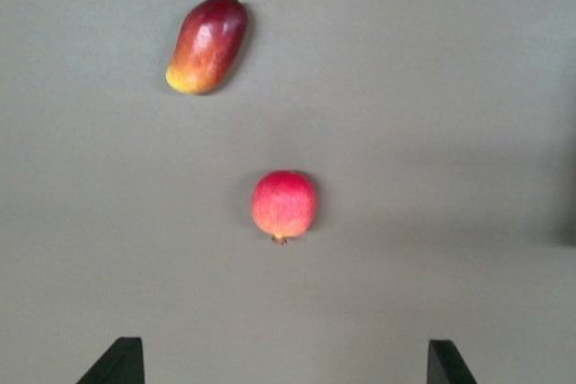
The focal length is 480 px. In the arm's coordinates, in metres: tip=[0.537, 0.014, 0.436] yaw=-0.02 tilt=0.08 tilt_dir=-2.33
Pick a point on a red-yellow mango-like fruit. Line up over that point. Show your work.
Red-yellow mango-like fruit: pixel (213, 28)
Spot straight below the gripper: (326, 180)
Error right in the picture ≈ -0.117 m
Error up in the picture ≈ 0.178 m
Picture right, in the arm's axes = (cos(yaw), sin(yaw)) = (cos(-0.02), sin(-0.02)) = (1.000, -0.020)
Picture up, in the arm's axes = (-sin(yaw), cos(yaw)) = (0.020, 1.000)
Move = error right · picture right + error up · picture up = -0.117 · (1.000, -0.020) + 0.178 · (0.020, 1.000) = (-0.113, 0.180) m
New position = tip + move = (0.537, 0.014) + (-0.113, 0.180) = (0.424, 0.194) m
Length of the move = √((-0.113)² + 0.180²) = 0.213 m
Already lined up (within 0.02 m)? 0.213 ≥ 0.02, so no
